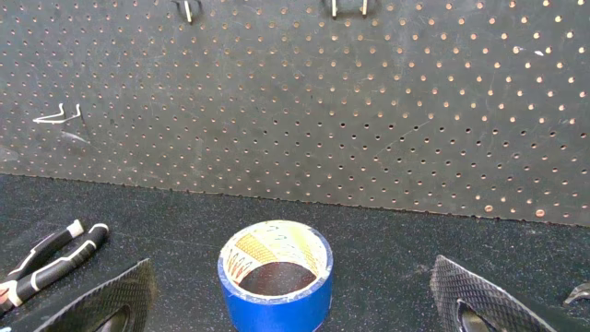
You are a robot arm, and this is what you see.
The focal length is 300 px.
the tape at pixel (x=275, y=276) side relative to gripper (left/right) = left
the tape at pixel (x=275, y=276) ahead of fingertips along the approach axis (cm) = 13.3
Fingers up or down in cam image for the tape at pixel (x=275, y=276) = down
